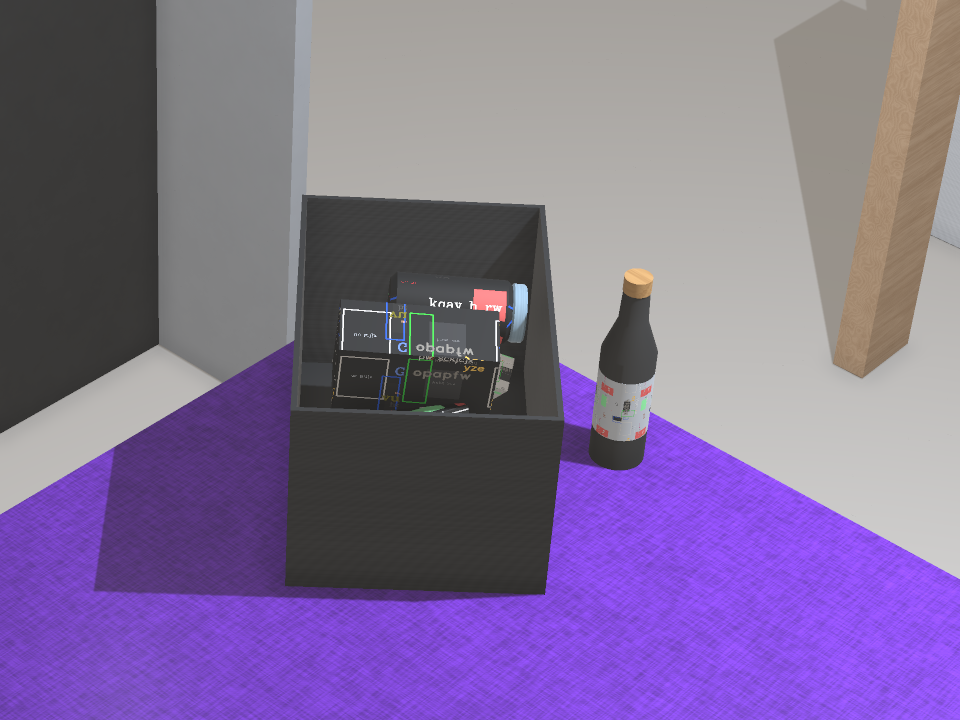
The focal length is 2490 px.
**Tell me how far into the scene pixel <271, 338> sits, measured from the camera. I need it in cm. Number only.**
402

**Report the point-to-point distance between the bottle at pixel <625, 380> and the box at pixel <414, 356>. I need it in cm. Number only.**
26

**how far apart pixel <559, 335> and pixel <435, 197>
I need it in cm. Number only.**
48

**Check which of pixel <520, 345> and pixel <427, 482> is farther from the camera.**
pixel <520, 345>

**How far are pixel <380, 475> and pixel <427, 482> from each other? I need it in cm. Number only.**
5

**How far does the camera sit from the box at pixel <414, 356>? I need it in cm. Number only.**
245

**I want to know how far the bottle at pixel <625, 380> is from the camera. I need it in cm. Number only.**
260

